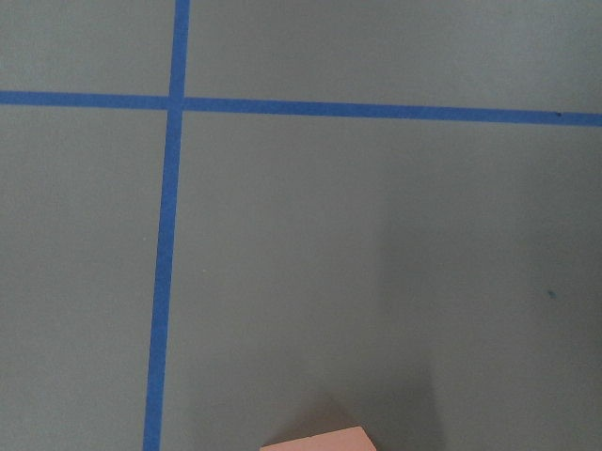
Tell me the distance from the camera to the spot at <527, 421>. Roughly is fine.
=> 29 cm.
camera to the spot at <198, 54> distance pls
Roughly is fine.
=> 32 cm.
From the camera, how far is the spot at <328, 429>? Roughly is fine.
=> 28 cm.
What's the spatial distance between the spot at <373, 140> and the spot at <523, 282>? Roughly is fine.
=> 14 cm.
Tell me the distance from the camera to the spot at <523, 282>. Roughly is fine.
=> 30 cm.
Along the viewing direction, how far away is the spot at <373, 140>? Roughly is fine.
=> 32 cm.
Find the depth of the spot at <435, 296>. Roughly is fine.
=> 30 cm.
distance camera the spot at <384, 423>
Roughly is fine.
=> 28 cm.
